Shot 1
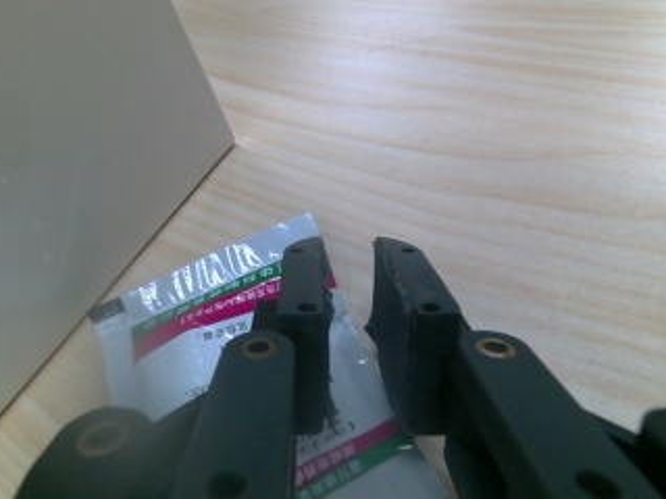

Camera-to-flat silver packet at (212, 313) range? 10.9 cm
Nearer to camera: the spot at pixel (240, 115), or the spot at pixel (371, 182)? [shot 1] The spot at pixel (371, 182)
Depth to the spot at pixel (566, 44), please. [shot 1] 16.2 cm
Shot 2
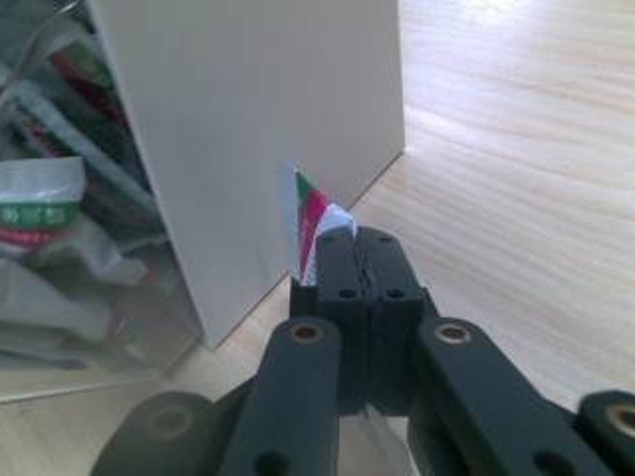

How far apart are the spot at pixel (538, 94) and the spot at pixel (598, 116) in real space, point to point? 2.8 cm
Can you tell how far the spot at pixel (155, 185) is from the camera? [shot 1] 14.1 cm
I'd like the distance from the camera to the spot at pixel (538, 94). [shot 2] 20.7 cm
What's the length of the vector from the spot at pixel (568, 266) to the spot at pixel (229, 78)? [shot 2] 13.1 cm
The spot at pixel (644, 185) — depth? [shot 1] 12.6 cm
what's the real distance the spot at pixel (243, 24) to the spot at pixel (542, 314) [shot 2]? 12.9 cm
